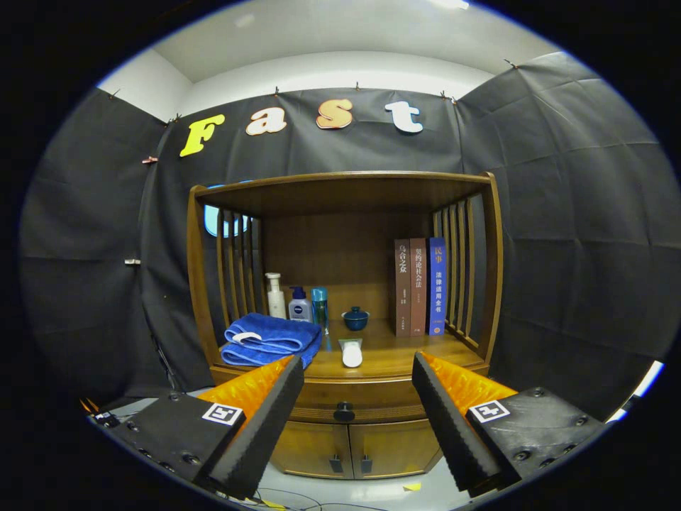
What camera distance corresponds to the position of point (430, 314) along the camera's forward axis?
50.3cm

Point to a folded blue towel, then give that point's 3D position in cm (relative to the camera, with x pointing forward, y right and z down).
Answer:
(271, 339), at (40.0, -13.3, 18.0)

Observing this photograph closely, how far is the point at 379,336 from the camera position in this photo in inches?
21.04

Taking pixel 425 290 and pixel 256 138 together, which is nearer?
pixel 425 290

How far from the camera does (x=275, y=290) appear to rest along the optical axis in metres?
0.569

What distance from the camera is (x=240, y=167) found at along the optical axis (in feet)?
3.274

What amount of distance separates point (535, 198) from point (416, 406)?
0.890m

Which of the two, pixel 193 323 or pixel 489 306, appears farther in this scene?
pixel 193 323

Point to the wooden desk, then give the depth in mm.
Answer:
[394,355], 414 mm

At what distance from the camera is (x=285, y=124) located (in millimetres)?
1003

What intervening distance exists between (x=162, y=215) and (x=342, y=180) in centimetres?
117.8

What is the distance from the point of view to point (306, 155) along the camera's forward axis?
3.242 feet

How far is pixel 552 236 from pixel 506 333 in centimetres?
50.8

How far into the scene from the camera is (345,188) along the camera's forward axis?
1.308 ft

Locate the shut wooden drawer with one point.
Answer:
(387, 409)

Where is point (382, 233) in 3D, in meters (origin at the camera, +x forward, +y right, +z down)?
(0.675, 0.124, -0.074)

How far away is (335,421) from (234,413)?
39.7cm

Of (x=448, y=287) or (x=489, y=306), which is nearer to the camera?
(x=489, y=306)

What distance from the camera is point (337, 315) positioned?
2.242 ft

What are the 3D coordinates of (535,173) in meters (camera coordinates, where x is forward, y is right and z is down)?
(0.601, 0.743, -0.382)
